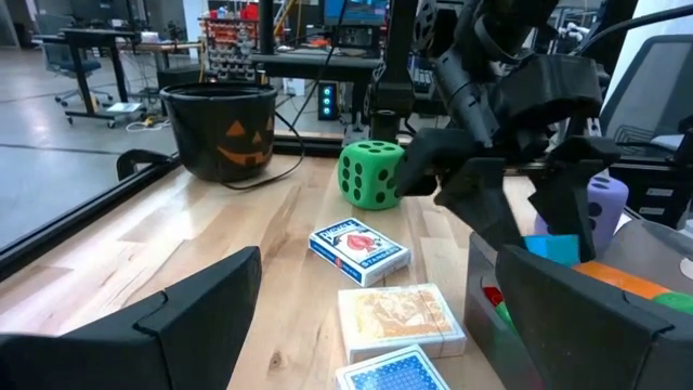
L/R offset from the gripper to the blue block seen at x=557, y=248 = right 0.13 metres
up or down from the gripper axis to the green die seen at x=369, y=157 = down
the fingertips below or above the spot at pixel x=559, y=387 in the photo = above
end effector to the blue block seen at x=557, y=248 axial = 0.12 metres
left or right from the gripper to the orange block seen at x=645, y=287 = right
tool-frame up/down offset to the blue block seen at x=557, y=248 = down 0.06 metres
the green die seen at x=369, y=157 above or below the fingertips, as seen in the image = above
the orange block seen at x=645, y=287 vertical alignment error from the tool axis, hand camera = down 0.10 metres
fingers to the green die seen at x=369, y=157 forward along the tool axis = 0.36 metres
